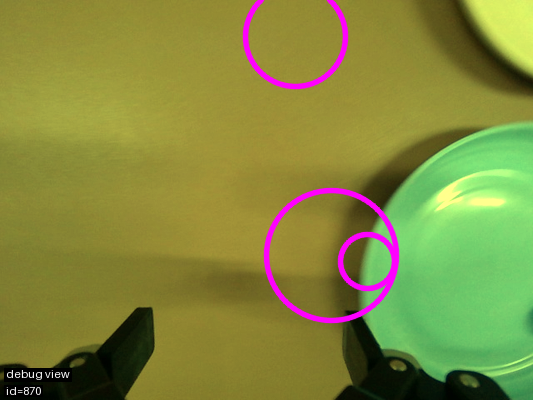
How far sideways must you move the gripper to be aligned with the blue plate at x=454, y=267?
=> 5.6in to the right.
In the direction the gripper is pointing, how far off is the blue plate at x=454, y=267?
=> 2.5in.
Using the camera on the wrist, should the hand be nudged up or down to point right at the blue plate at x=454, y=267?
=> Up.
